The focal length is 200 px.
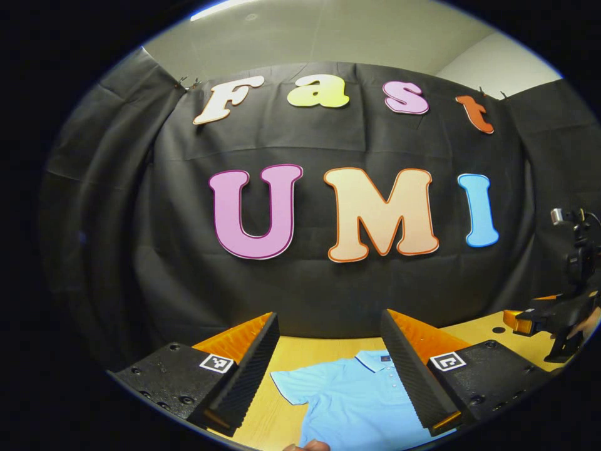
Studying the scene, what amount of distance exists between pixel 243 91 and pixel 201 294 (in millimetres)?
999

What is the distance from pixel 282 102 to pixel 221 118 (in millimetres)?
263

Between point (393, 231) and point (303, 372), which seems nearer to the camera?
point (303, 372)

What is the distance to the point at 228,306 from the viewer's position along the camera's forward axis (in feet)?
1.991

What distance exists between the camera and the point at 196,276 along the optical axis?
619 millimetres

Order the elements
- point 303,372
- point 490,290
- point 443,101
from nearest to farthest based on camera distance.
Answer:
point 303,372
point 490,290
point 443,101

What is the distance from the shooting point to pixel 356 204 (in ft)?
1.778

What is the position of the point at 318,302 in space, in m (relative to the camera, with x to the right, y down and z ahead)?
(0.049, 0.259, 0.554)

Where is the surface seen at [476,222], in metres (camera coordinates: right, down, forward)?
(0.566, -0.014, 0.463)

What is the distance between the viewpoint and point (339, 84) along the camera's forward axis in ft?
2.145

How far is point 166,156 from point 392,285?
1.016 meters

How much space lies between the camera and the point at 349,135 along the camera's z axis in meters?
0.594

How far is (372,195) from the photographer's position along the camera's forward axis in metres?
0.538

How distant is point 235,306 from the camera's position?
0.602 meters

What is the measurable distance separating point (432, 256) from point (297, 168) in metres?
0.498

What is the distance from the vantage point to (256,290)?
585 millimetres

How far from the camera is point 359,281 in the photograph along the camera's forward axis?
532mm

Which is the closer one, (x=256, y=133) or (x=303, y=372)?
(x=303, y=372)

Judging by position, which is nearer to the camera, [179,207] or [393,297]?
[393,297]

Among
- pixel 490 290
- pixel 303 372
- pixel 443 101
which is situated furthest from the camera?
pixel 443 101

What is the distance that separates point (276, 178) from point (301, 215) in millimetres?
142

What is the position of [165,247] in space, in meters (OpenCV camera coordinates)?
(-0.514, 0.089, 0.626)

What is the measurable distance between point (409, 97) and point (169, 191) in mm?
1067
